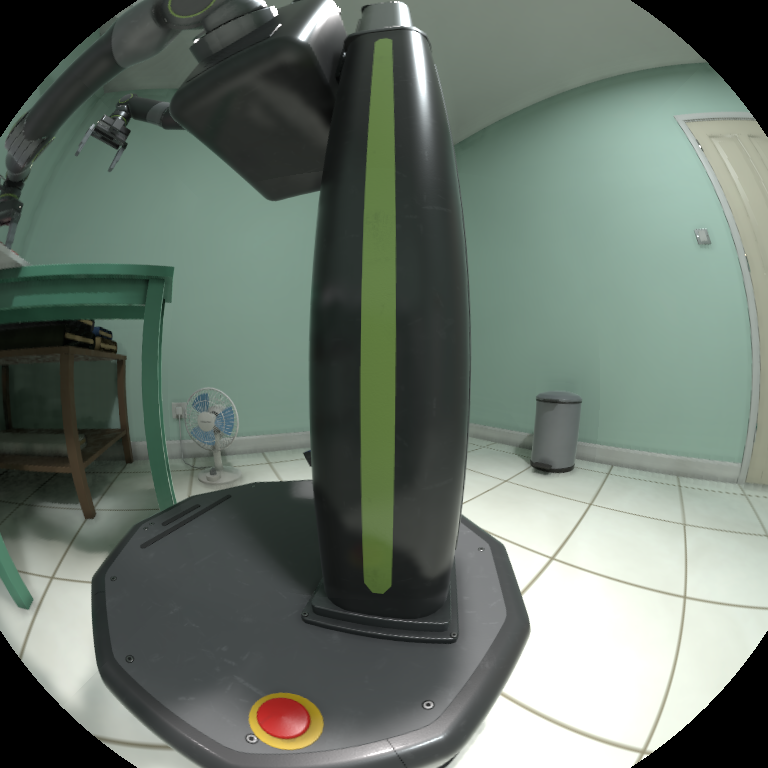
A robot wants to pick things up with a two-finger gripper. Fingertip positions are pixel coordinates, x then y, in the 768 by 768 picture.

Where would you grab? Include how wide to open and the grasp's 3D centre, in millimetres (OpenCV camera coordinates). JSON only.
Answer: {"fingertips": [[247, 737], [322, 702]], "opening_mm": 58, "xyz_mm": [-60, 204, 64]}

